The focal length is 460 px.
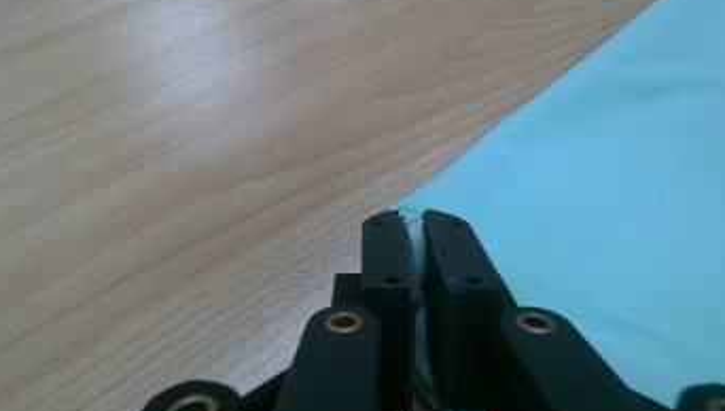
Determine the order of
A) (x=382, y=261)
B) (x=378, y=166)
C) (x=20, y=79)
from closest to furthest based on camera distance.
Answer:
(x=382, y=261) < (x=378, y=166) < (x=20, y=79)

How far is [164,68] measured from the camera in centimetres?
16.1

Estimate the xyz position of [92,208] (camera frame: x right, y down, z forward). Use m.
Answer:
(-0.074, 0.001, 0.128)

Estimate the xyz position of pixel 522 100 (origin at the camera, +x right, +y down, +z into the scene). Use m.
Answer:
(0.053, -0.034, 0.151)

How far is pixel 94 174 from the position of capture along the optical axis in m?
0.135

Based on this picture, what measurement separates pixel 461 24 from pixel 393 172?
0.249ft

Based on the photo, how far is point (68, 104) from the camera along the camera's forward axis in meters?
0.151

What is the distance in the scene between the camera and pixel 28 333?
10.8 cm

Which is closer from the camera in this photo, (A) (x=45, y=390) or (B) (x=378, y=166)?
(A) (x=45, y=390)

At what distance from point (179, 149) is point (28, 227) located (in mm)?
44

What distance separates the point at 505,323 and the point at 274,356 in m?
0.058

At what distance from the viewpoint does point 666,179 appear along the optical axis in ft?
0.430

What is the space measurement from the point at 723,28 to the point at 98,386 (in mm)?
231

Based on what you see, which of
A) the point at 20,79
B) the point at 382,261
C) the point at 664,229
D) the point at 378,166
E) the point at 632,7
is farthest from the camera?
the point at 632,7

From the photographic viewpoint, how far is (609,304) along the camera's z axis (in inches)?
3.65

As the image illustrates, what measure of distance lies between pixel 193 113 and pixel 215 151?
19 mm

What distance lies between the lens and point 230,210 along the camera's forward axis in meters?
0.127

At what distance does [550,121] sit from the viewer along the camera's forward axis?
143 mm

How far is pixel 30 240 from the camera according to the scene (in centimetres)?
12.2

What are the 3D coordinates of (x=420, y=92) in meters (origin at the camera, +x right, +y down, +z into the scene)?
(0.019, -0.037, 0.153)

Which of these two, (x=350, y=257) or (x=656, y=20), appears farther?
(x=656, y=20)

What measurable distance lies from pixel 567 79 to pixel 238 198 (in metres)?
0.114
